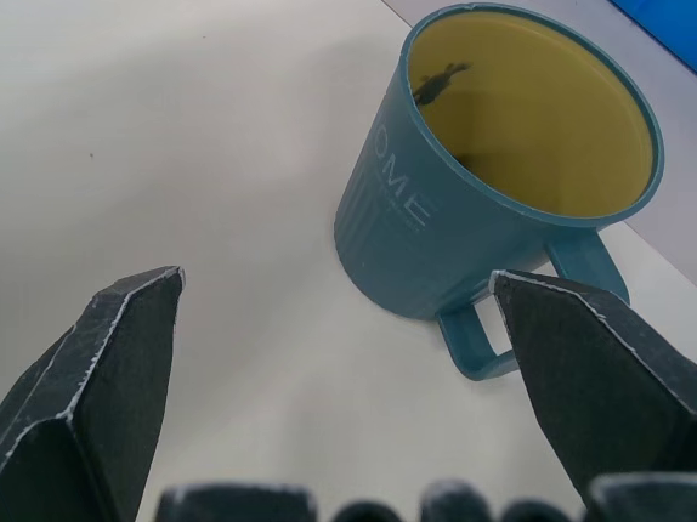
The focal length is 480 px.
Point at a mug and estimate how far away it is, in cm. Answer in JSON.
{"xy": [469, 185], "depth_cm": 12.3}
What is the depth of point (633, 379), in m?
0.063
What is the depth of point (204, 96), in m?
0.229
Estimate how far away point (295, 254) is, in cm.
20.1
